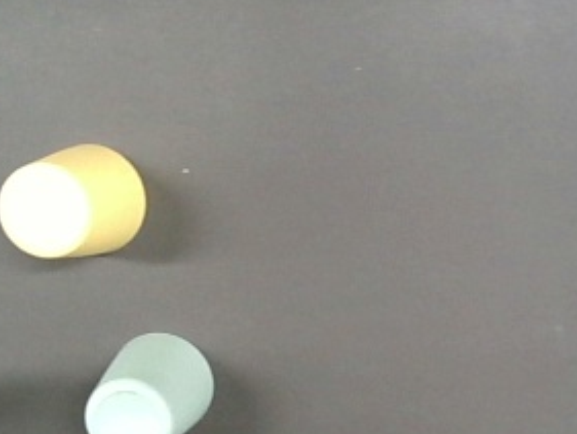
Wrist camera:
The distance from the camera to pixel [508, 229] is 0.547 m.
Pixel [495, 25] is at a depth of 0.535 m.
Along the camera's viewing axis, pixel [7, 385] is 0.596 m out.
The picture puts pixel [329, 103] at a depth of 0.551 m.
